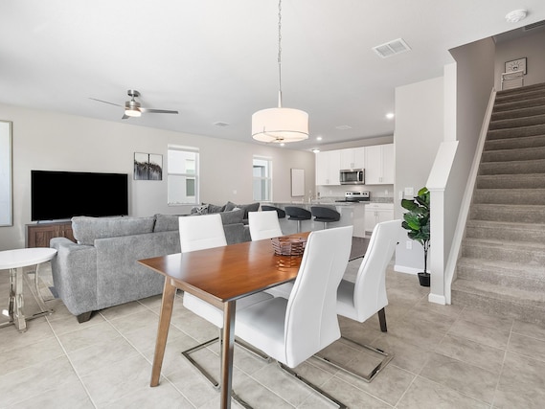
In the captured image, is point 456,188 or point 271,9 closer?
point 271,9

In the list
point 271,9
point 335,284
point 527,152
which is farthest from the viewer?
point 527,152

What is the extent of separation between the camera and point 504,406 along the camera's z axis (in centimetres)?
156

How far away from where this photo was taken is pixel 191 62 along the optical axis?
3253 mm

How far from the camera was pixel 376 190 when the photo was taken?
8.04m

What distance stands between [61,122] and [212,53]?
12.7 feet

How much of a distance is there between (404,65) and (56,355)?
14.1 ft

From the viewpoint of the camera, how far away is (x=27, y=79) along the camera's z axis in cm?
366

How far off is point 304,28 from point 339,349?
2.67 meters

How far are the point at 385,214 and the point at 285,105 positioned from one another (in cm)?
413

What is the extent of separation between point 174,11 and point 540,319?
401 cm

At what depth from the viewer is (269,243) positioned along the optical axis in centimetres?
248

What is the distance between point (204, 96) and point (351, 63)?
2216 millimetres

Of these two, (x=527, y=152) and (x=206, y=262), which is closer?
(x=206, y=262)

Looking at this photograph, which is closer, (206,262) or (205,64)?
(206,262)

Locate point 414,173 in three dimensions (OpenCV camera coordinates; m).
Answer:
(1.89, -0.41, 3.89)

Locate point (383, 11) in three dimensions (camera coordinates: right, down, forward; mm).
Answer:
(898, -1564, 2353)

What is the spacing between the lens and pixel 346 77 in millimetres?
3700

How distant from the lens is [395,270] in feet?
13.4

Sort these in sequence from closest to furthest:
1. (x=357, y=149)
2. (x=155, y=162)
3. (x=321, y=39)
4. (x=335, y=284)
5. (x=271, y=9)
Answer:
(x=335, y=284) < (x=271, y=9) < (x=321, y=39) < (x=155, y=162) < (x=357, y=149)

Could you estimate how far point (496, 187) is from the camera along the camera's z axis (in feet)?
12.9

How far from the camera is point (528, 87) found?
5.42m

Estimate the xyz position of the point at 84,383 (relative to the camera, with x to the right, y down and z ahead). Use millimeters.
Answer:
(-1133, 1081, 1722)
